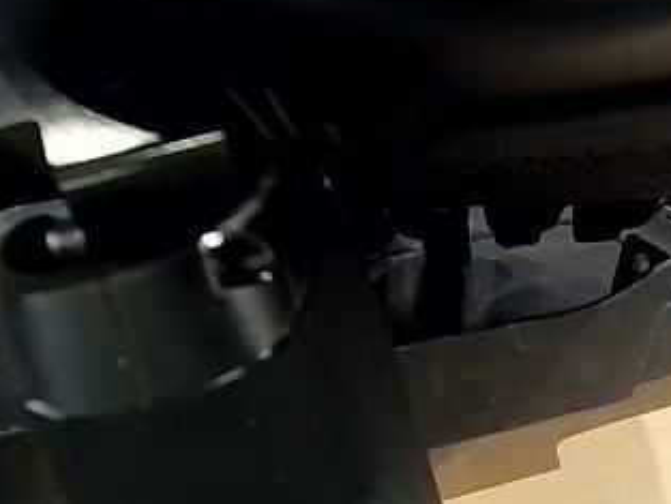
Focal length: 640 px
What is the depth value of the point at (x=429, y=350)? Use centimetres. Number only.
10.8
How much greater is the camera distance to the point at (x=644, y=262) than to the point at (x=82, y=260)? Use centimetres. Number only.
6.6
Depth check: which is nearer the camera, the point at (x=159, y=297) or the point at (x=453, y=406)?
point at (x=159, y=297)
How far off is the point at (x=648, y=159) from the point at (x=453, y=406)? Use centimetres. Number only.
6.9
How far is the point at (x=159, y=297) from the point at (x=644, y=262)? Use centimetres. Number only.
10.3
Quick check: how far is the point at (x=82, y=260) from the point at (x=455, y=76)? Use centimetres. Number only.
3.3
Estimate how far from the lens the point at (x=648, y=159) is. Use centimetres. Number only.
5.9
distance from camera to the point at (x=455, y=76)? Use centimetres. Number only.
5.1
